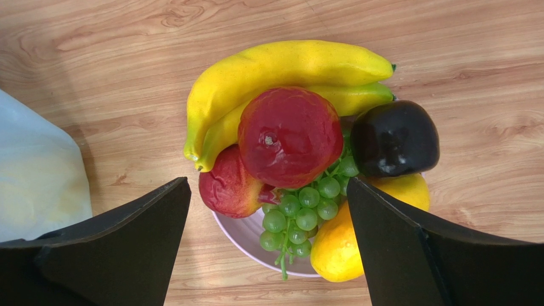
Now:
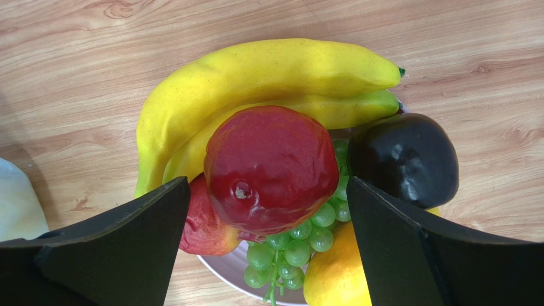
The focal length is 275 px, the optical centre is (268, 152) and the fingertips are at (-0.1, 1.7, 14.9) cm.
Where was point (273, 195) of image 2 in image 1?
[292, 144]
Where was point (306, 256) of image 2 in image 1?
[314, 220]
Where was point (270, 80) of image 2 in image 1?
[292, 69]
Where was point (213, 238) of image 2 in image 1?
[239, 195]
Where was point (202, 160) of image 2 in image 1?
[234, 130]
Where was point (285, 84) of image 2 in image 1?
[304, 72]
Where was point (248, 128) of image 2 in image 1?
[276, 97]
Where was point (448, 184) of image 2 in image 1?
[431, 154]
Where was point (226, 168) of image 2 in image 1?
[257, 125]
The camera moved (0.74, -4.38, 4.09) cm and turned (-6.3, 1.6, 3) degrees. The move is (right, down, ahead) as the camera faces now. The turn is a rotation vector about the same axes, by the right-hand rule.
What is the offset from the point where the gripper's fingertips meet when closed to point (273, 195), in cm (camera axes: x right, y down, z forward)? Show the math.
Same point in image 1: (292, 144)
Lens distortion: small
With the camera's turn undone = (292, 144) rotated by (6.3, -1.6, -3) degrees = (283, 113)
Shift in y = 113 - 195 = -82 px
Pixels from centre = 113 - 152 = -39 px
Depth = (focal length × move down - pixels from centre × move ahead) / shift = (275 × (-4.38) - (-39) × 4.09) / (-82) = (-1204.5 - (-159.51)) / (-82) = -1044.99 / (-82) = 12.7 cm
Right of the camera = (x - centre x) × depth / focal length = (273 - 268) × 12.7 / 275 = 0.2 cm
Down from the camera = (y - centre y) × depth / focal length = (195 - 152) × 12.7 / 275 = 2.0 cm
Offset = (right, down, depth) - fingertips = (0.2, 2.0, 12.7) - (-0.1, 1.7, 14.9) = (0.3, 0.3, -2.2) cm
Between the fingers? maybe
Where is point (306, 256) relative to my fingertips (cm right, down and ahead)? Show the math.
Same point in image 1: (314, 220)
Lens distortion: small
With the camera's turn undone = (314, 220) rotated by (6.3, -1.6, -3) degrees = (308, 186)
Shift in y = 186 - 256 = -70 px
Pixels from centre = 186 - 152 = 34 px
Depth = (focal length × move down - pixels from centre × move ahead) / shift = (275 × (-4.38) - 34 × 4.09) / (-70) = (-1204.5 - 139.06) / (-70) = -1343.56 / (-70) = 19.2 cm
Right of the camera = (x - centre x) × depth / focal length = (306 - 268) × 19.2 / 275 = 2.7 cm
Down from the camera = (y - centre y) × depth / focal length = (256 - 152) × 19.2 / 275 = 7.3 cm
Offset = (right, down, depth) - fingertips = (2.7, 7.3, 19.2) - (-0.1, 1.7, 14.9) = (2.8, 5.6, 4.3) cm
Between the fingers? no
